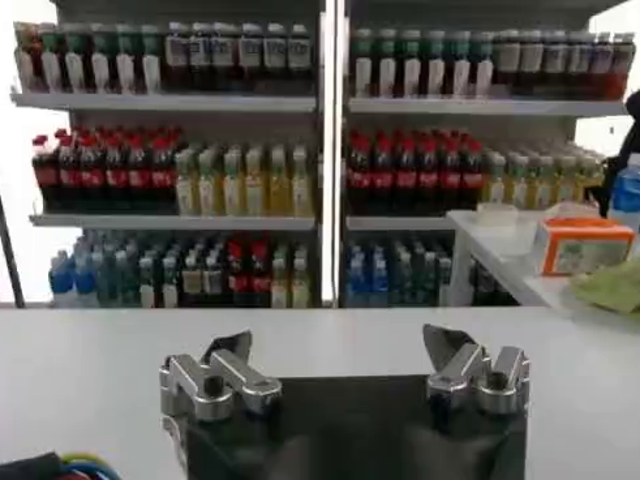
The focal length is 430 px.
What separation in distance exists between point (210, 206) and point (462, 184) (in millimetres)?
799

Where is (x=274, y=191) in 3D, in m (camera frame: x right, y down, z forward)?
(-0.143, -0.153, 1.366)

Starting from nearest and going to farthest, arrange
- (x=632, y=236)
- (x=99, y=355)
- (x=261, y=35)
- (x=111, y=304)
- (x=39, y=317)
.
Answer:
(x=99, y=355)
(x=39, y=317)
(x=632, y=236)
(x=261, y=35)
(x=111, y=304)

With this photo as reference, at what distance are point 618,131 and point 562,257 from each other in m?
0.93

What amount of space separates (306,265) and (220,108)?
1.812 feet

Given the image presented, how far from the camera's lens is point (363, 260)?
1473 mm

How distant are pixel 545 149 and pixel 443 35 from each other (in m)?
0.56

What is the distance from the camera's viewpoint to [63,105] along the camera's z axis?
1.28 meters

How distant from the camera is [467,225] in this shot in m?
1.10

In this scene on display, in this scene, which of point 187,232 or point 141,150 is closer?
point 141,150

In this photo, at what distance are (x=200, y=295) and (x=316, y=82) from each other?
0.77 metres

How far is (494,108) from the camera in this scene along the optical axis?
4.225ft

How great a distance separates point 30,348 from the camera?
53.7 cm

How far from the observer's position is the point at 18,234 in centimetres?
205.2

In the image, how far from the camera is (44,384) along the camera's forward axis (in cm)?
47.1

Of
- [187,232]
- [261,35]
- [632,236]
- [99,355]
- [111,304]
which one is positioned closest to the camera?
[99,355]

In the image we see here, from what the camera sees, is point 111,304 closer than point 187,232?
Yes

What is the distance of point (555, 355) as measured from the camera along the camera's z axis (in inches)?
21.05

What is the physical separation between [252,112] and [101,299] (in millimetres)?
843

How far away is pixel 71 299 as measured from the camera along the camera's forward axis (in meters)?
1.44

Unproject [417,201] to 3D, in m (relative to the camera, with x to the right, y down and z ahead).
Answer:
(0.316, -0.124, 1.390)

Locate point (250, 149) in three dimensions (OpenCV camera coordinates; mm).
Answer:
(-221, -289, 1395)

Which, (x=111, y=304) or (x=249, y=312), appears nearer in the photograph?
(x=249, y=312)
